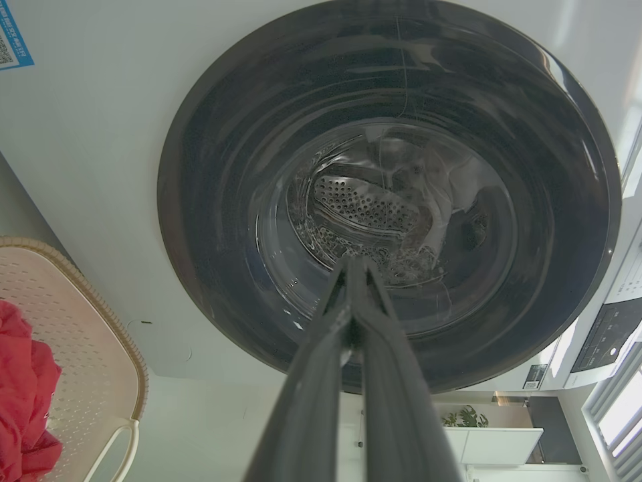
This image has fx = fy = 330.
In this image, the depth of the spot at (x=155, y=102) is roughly 35.3 cm.
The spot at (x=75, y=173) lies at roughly 42.1 cm from the camera.
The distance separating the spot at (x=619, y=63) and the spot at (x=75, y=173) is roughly 57.8 cm.
